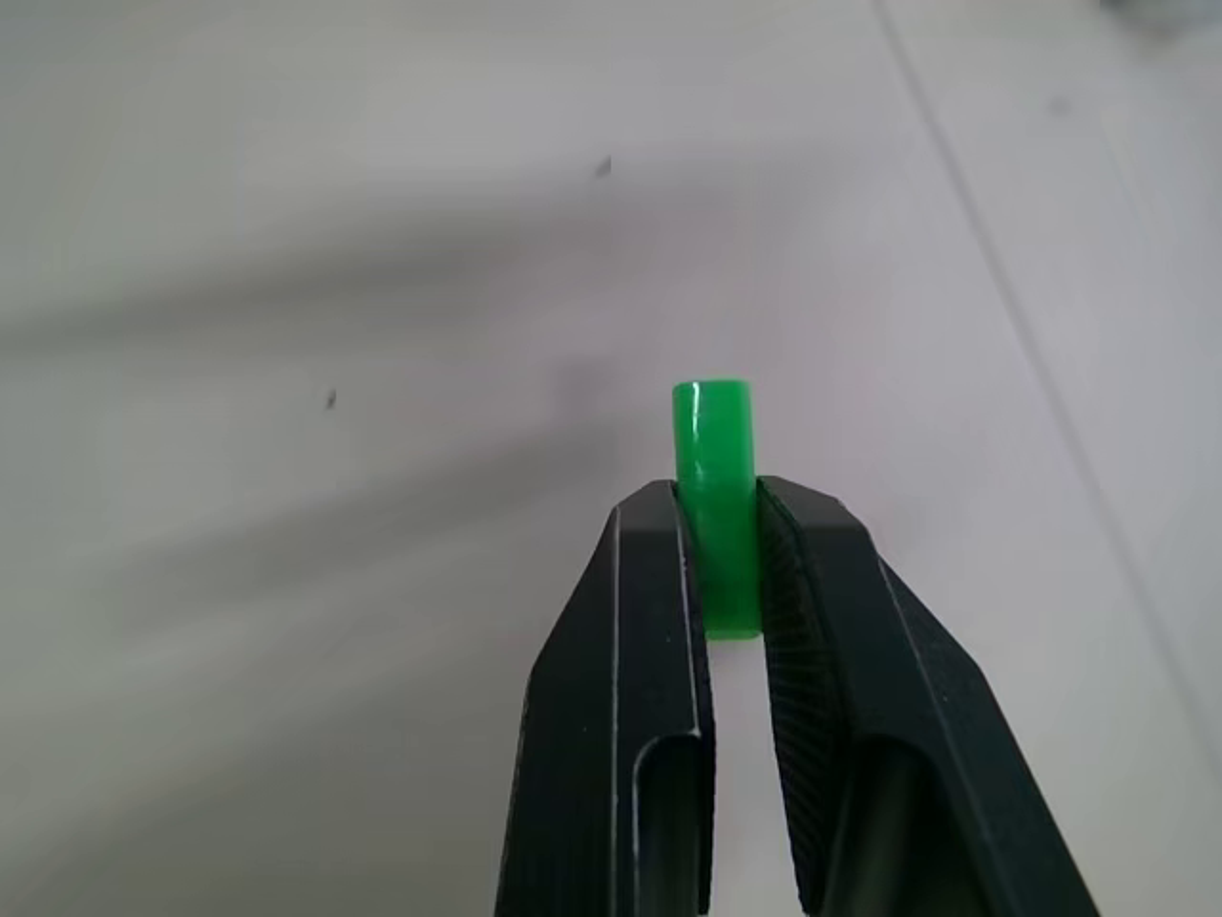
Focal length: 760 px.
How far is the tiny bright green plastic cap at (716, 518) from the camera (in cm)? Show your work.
Real span ≈ 3.4 cm
Endpoints: (711, 380), (722, 638)
Span in pixels = √((722 − 711)² + (638 − 380)²) = 258 px
Depth = focal length × real span ÷ span in pixels = 760 × 3.4 ÷ 258 = 10.0 cm
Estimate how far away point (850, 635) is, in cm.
6.5
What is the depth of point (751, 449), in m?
0.10
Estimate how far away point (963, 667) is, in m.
0.07
